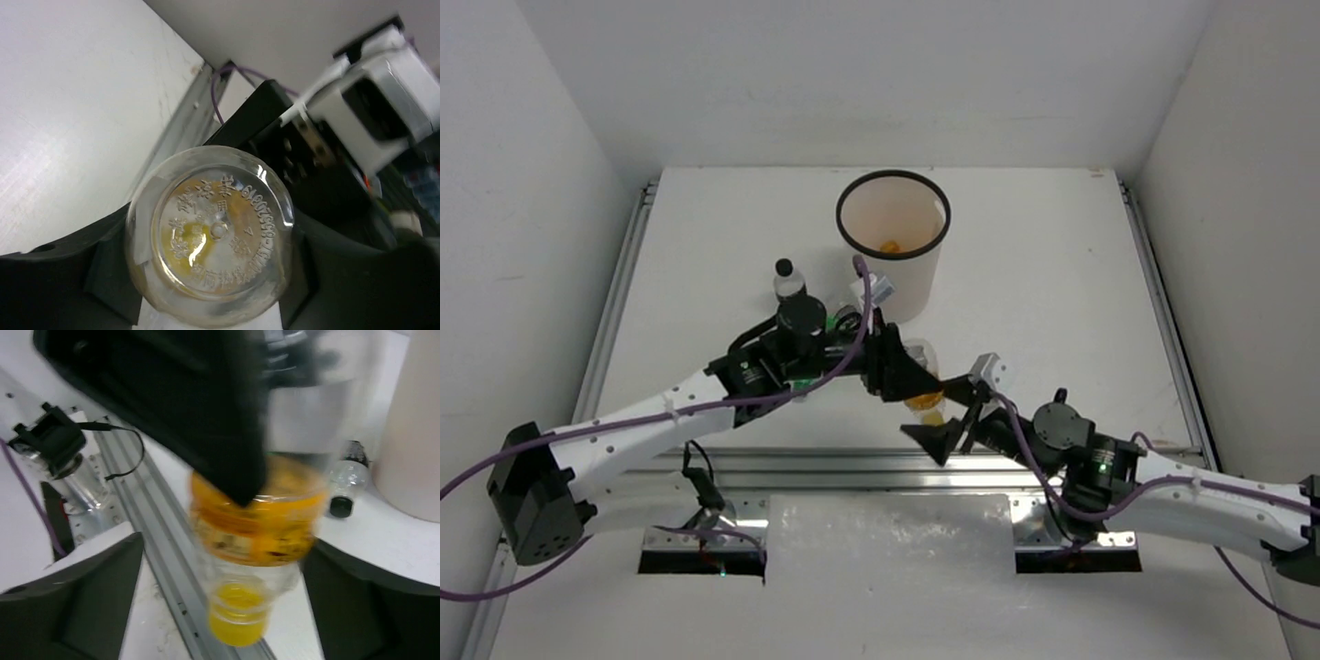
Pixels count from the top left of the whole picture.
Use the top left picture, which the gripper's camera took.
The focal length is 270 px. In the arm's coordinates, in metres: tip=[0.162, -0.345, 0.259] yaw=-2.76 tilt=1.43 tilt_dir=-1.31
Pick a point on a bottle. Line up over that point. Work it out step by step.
Bottle: at (213, 230)
Where the gripper would land: (80, 261)
Offset right in the image: about -0.027 m (measured parallel to the ground, though from here the point appears right of the landing spot)
Offset up in the image: about -0.031 m (measured parallel to the ground, though from here the point appears above the landing spot)
Image right, in the arm's axes = (cos(yaw), sin(yaw)) = (cos(-2.76), sin(-2.76)) = (-0.928, -0.372)
Image up, in the arm's axes = (-sin(yaw), cos(yaw)) = (0.372, -0.928)
Move = offset right * image right + offset up * image up = -0.027 * (-0.928, -0.372) + (-0.031) * (0.372, -0.928) = (0.014, 0.039) m
New position = tip + move = (0.162, -0.345) + (0.014, 0.039) = (0.176, -0.306) m
Distance to move = sqrt(0.014^2 + 0.039^2) = 0.041 m
Lined up before the move (within 0.02 m)? 0.041 >= 0.02, so no
